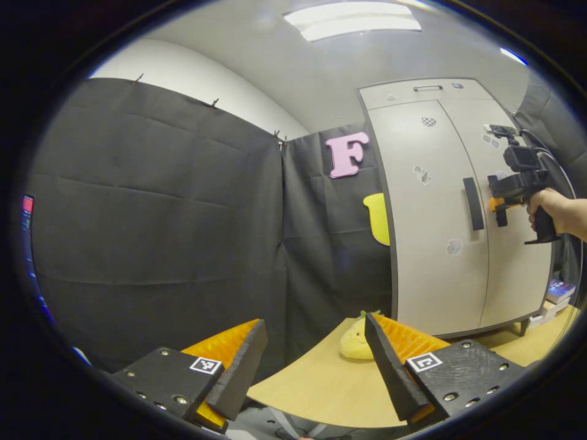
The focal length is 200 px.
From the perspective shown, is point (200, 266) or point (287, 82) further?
point (287, 82)

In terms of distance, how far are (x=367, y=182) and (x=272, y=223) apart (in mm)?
668

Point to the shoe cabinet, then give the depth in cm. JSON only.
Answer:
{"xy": [442, 208], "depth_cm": 41.5}

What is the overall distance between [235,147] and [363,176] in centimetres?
82.0

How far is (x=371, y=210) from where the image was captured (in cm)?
109.2

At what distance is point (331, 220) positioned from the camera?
47.98 inches

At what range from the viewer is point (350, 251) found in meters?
1.132

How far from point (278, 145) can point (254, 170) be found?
1.498 feet

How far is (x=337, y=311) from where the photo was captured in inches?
44.31

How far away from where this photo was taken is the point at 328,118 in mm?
2620

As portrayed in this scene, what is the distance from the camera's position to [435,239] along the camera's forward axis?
0.421 metres

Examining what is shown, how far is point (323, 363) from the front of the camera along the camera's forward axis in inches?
21.53

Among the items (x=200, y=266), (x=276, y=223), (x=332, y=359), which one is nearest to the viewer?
(x=332, y=359)

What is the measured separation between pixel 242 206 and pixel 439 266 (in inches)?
38.09

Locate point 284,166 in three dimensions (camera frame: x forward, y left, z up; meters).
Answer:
(1.431, 0.077, 0.459)

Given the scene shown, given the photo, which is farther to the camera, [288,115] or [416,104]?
[288,115]

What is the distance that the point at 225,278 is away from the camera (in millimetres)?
874

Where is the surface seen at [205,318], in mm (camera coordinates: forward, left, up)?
(720, 415, -501)

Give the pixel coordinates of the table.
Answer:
[320, 385]
